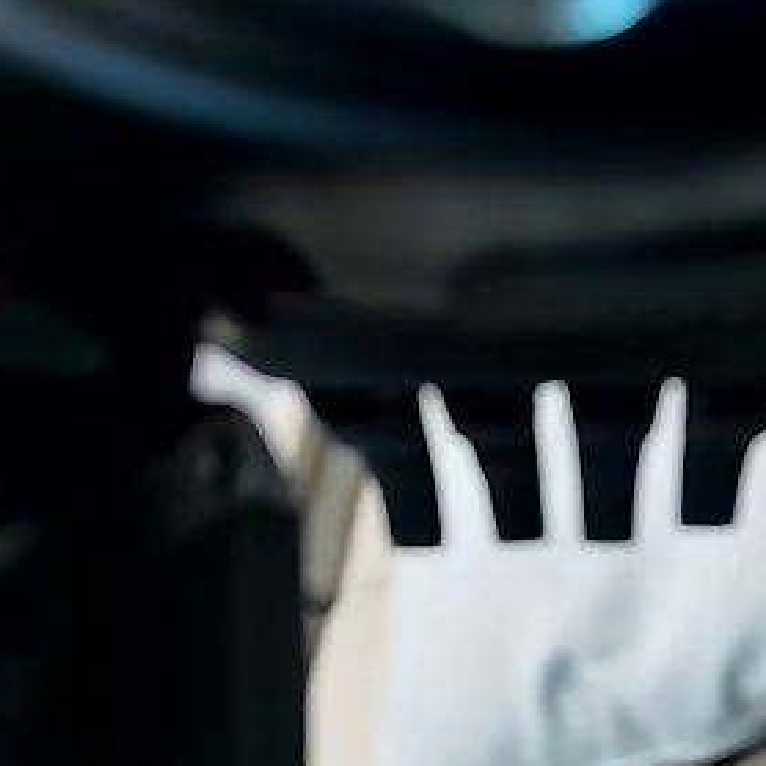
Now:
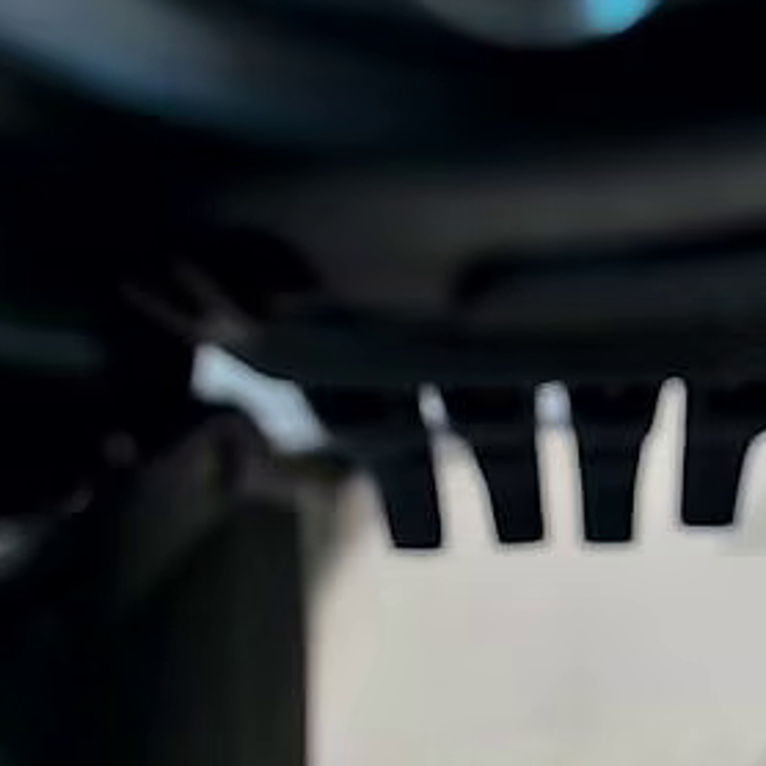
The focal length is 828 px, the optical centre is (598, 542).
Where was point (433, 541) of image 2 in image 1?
on the gripper
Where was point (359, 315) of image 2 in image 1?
on the gripper
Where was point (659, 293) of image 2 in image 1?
on the gripper
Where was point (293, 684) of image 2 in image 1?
on the gripper
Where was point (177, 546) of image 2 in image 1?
on the gripper
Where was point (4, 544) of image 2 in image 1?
on the gripper
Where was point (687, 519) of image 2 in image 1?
on the gripper
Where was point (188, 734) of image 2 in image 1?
on the gripper
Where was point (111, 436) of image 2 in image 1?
on the gripper
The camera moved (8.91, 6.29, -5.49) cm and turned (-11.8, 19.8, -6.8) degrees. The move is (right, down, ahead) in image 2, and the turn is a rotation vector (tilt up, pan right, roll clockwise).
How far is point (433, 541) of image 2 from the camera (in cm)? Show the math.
Match in image 1: it moves with the camera, so can't triangulate
Estimated depth ≈ 13.5 cm
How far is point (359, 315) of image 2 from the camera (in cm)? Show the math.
Match in image 1: it moves with the camera, so can't triangulate
Estimated depth ≈ 6.2 cm
